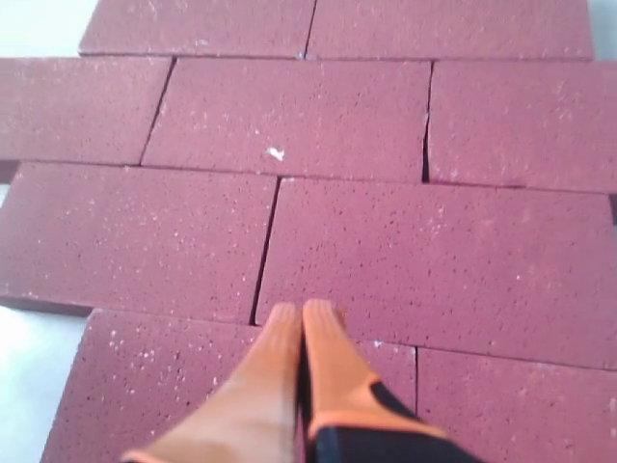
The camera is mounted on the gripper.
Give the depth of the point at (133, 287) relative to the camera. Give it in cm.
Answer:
36 centimetres
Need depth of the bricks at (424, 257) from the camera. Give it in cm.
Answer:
33 centimetres
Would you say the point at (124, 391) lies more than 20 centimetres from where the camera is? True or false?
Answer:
True
